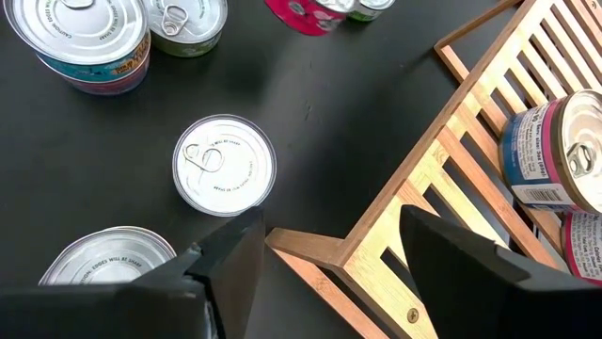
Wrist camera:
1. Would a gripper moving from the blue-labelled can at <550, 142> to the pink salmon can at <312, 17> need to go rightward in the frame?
No.
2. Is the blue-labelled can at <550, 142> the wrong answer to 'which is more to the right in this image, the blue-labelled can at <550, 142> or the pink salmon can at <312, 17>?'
No.
